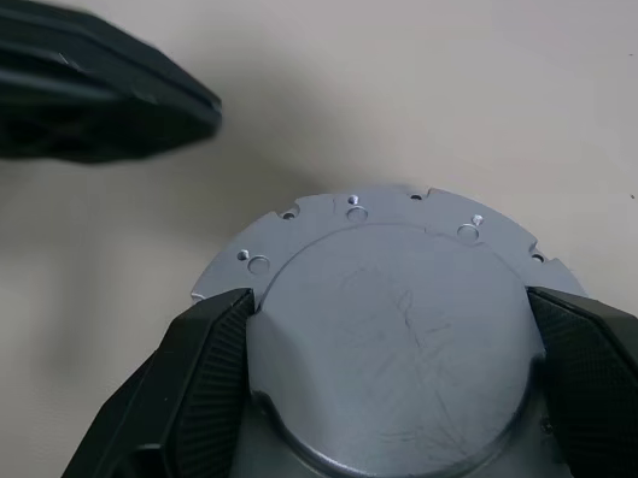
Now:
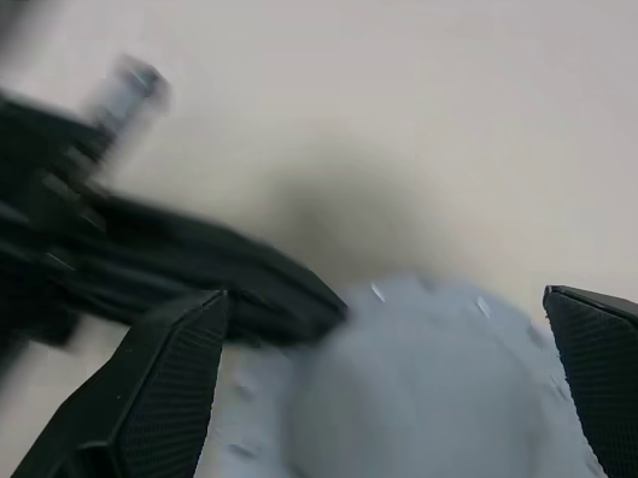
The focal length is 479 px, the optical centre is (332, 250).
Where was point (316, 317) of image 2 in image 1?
moved
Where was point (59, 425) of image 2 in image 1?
on the gripper
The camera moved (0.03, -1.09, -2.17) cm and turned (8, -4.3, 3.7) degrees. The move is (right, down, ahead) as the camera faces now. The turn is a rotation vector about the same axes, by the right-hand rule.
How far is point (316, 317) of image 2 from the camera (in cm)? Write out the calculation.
Match in image 1: it moved, so can't triangulate
Depth by eye: about 12.3 cm
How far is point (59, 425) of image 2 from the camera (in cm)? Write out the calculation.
Match in image 1: it moves with the camera, so can't triangulate
Depth by eye: about 5.9 cm
